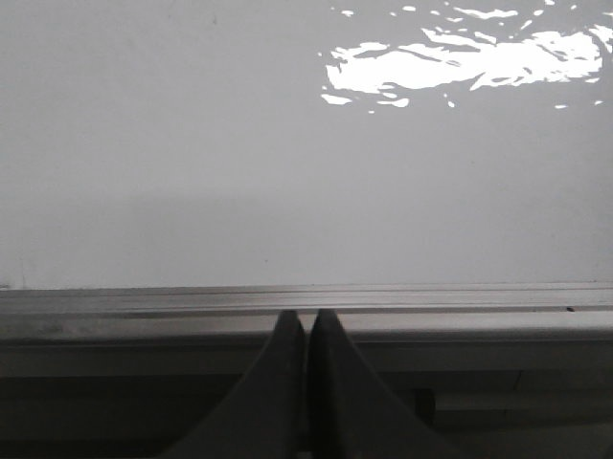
[request] Give the depth of the spot at pixel column 237, row 392 relative to the camera. Roughly is fine. Tell me briefly.
[reply] Maybe 8 cm.
[request] What is the depth value of the spot at pixel column 521, row 323? Roughly is fine. Tell me briefly.
[reply] 18 cm or so.
[request] Am I right that the spot at pixel column 177, row 31 is closer to the camera than the spot at pixel column 304, row 414, or not? True or false?
[reply] False
[request] Range to the spot at pixel column 389, row 168? Roughly is fine. Tell me briefly.
[reply] The spot at pixel column 389, row 168 sits about 19 cm away.
[request] Is distance camera to the spot at pixel column 182, row 302 smaller than 34 cm? True or false?
[reply] True
[request] Say the depth of the spot at pixel column 75, row 36. Roughly is fine. Tell me briefly.
[reply] Approximately 20 cm.
